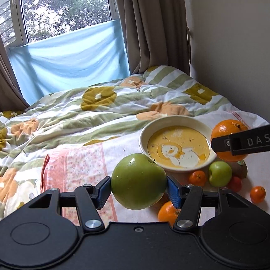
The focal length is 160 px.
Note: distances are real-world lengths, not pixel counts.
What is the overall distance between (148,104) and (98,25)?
1017 millimetres

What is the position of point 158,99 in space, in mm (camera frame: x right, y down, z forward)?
(146, -222, 943)

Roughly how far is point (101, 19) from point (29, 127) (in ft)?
3.896

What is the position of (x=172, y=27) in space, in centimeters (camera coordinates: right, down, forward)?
(34.5, -102.7, 117.6)

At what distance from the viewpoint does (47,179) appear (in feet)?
1.145

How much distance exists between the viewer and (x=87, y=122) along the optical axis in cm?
86.1

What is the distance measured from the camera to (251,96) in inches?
32.46

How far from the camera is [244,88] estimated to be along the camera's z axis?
34.17 inches

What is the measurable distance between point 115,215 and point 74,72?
1.495 metres

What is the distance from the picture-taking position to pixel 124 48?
4.427ft

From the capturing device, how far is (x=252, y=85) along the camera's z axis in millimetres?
780

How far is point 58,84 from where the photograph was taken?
4.596 ft

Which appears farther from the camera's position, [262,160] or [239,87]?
[239,87]

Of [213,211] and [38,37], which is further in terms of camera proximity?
[38,37]

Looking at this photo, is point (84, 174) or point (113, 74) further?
point (113, 74)

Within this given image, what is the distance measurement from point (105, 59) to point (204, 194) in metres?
1.598

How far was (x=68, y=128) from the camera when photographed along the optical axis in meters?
0.839
